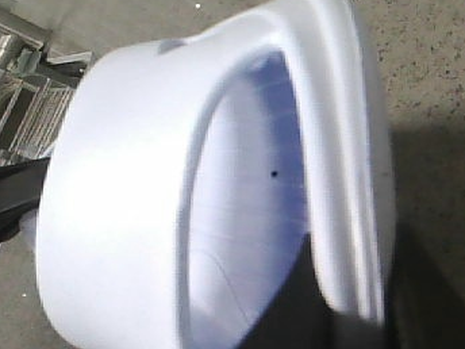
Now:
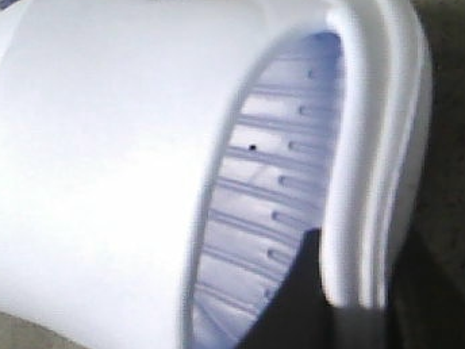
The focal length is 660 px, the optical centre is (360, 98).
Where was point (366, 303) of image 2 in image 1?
moved
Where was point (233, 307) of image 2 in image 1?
hidden
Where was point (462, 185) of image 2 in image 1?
[418, 224]
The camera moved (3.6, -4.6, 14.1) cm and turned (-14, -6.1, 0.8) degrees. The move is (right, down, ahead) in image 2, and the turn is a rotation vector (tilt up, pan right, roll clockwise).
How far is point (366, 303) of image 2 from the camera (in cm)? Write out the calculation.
Same point in image 1: it moved, so can't triangulate
Depth by eye ≈ 8.9 cm
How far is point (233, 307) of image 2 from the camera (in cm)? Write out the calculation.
Same point in image 1: hidden, so can't triangulate
Depth by eye ≈ 14.3 cm
